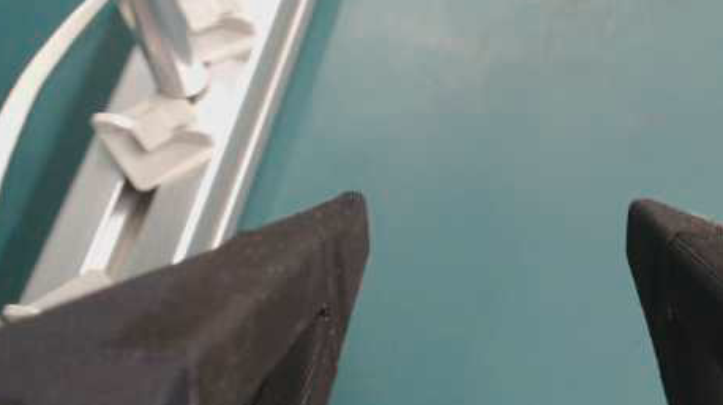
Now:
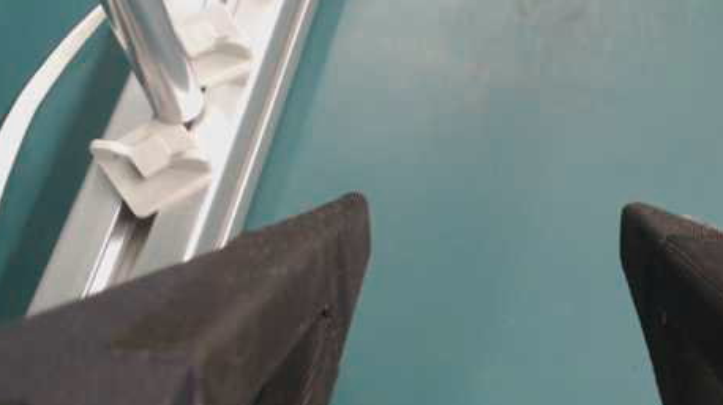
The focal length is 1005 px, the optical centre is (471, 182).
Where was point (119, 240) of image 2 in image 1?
[120, 215]
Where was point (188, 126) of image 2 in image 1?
[191, 101]
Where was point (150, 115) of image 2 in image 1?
[153, 90]
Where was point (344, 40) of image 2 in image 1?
[347, 21]
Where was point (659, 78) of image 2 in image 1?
[662, 59]
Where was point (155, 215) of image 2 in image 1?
[156, 189]
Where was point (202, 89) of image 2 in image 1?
[206, 64]
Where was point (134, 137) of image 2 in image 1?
[137, 111]
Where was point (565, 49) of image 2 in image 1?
[569, 31]
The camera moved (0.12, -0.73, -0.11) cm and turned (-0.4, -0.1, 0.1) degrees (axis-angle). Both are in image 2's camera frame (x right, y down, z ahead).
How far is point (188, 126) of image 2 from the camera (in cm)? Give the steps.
Match in image 1: (191, 101)
Lens distortion: small
With the camera's turn undone = (191, 101) rotated by (0.4, 0.1, -0.1) degrees = (193, 94)
Disparity in y = 94 - 126 = -32 px
Pixels from centre = 94 - 182 = -88 px
Depth = (focal length × move down - pixels from centre × move ahead) / disparity = (1005 × (-0.73) - (-88) × (-0.11)) / (-32) = (-733.65 - 9.68) / (-32) = -743.33 / (-32) = 23.2 cm
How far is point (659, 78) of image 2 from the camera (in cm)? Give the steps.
Match in image 1: (662, 59)
Lens distortion: small
With the camera's turn undone = (662, 59) rotated by (0.4, 0.1, -0.1) degrees = (664, 51)
Disparity in y = 51 - 78 = -27 px
Pixels from centre = 51 - 182 = -131 px
Depth = (focal length × move down - pixels from centre × move ahead) / disparity = (1005 × (-0.73) - (-131) × (-0.11)) / (-27) = (-733.65 - 14.41) / (-27) = -748.06 / (-27) = 27.7 cm
